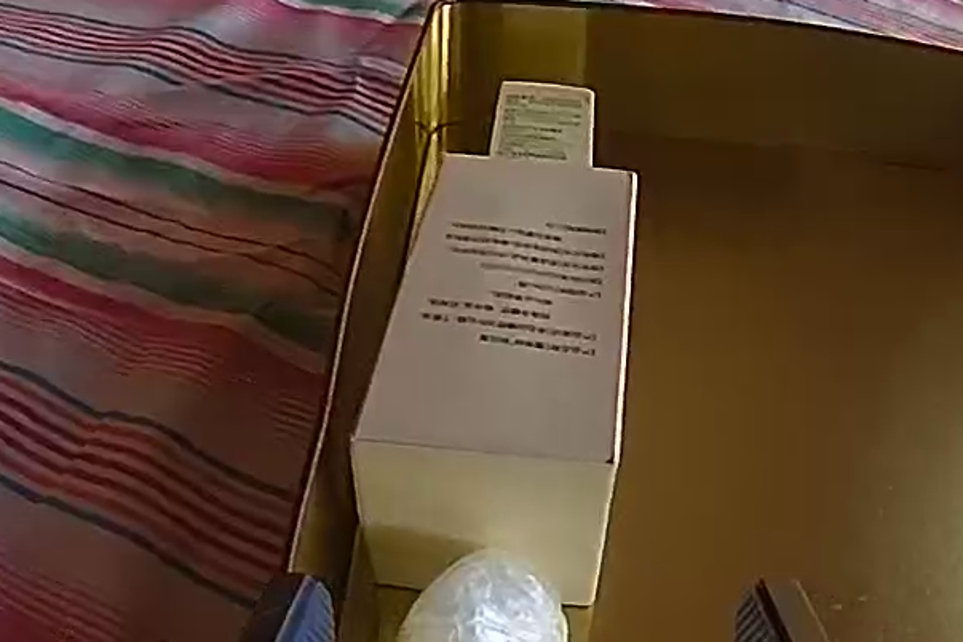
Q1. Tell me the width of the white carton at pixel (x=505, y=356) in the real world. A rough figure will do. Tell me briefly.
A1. The white carton at pixel (x=505, y=356) has a width of 5 cm.

